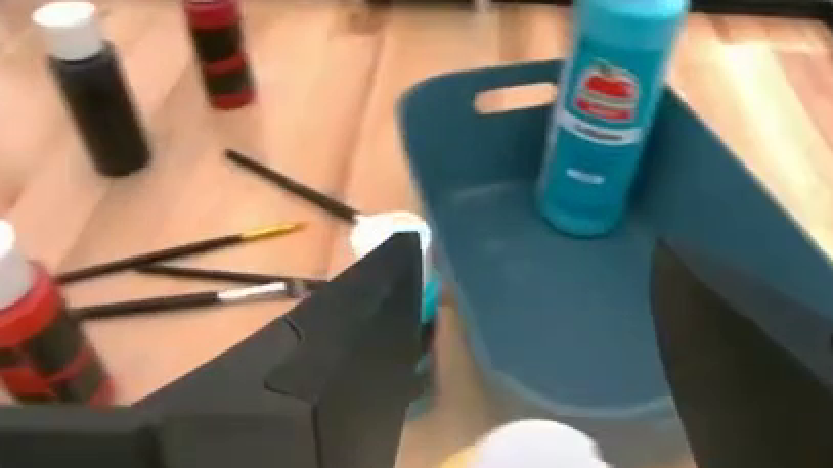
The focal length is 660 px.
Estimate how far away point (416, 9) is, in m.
0.569
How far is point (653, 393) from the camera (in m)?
0.303
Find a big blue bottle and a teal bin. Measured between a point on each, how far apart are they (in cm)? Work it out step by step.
Big blue bottle: at (629, 7), depth ~ 28.7 cm
Teal bin: at (553, 291), depth ~ 34.7 cm
Offset across the image ~ 13.4 cm
Depth offset = 34.7 - 28.7 = 6.0 cm
Straight-line distance = sqrt(offset across the image**2 + depth offset**2) = sqrt(13.4**2 + 6.0**2) = 14.7 cm
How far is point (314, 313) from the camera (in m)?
0.076
